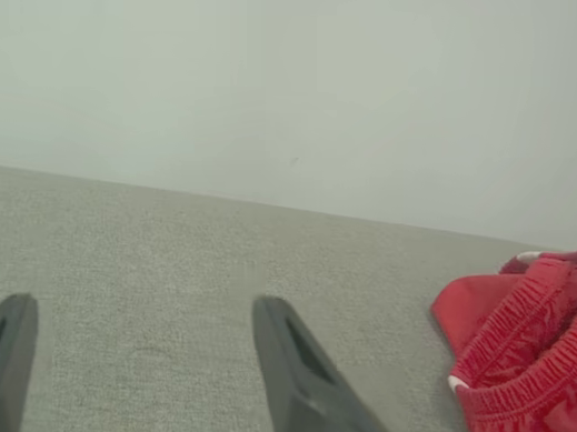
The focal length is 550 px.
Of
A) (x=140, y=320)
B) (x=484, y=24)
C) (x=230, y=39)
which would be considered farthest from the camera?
(x=484, y=24)

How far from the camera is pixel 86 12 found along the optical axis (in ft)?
1.847

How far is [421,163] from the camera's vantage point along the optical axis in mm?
750

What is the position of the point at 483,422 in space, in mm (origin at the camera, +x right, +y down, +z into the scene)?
(89, 97, 273)

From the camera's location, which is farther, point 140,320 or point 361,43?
point 361,43

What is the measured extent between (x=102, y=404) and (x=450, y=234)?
398 millimetres

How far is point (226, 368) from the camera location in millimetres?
264

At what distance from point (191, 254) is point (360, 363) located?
127mm

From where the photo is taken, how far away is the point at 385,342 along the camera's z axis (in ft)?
1.080

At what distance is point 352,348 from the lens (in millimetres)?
314

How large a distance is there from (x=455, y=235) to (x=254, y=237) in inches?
8.58

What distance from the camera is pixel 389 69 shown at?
688mm

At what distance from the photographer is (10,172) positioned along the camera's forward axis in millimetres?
423

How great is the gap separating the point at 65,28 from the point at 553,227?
2.235 ft

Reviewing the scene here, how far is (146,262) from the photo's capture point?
1.078 feet

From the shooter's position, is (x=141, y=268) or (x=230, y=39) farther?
(x=230, y=39)

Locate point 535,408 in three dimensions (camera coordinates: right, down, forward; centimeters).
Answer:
(10.8, 8.7, 26.7)

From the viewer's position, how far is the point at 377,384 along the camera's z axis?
29.1 centimetres

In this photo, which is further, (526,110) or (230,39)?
(526,110)

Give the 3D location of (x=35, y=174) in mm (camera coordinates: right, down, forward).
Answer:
(-212, -40, 436)

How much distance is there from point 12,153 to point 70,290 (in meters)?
0.387

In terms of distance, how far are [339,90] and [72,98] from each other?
304 millimetres

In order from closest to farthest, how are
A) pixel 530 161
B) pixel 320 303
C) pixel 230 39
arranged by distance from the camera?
1. pixel 320 303
2. pixel 230 39
3. pixel 530 161
